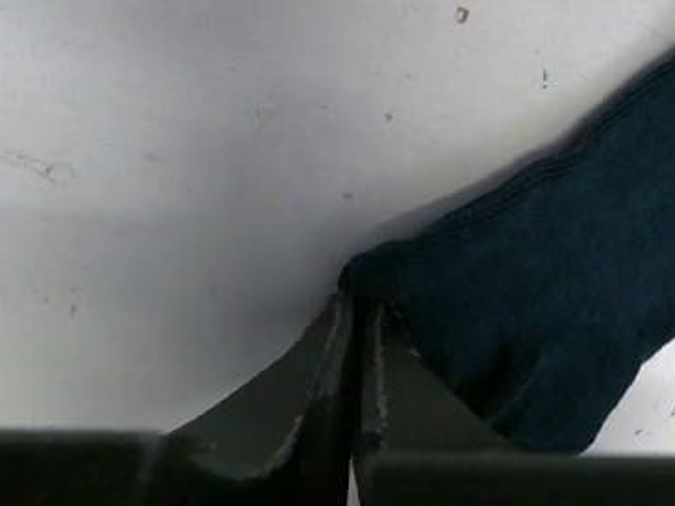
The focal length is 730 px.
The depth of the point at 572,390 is 19 cm.
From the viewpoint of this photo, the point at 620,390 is 20 cm away.
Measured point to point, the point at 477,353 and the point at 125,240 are 9 cm apart.
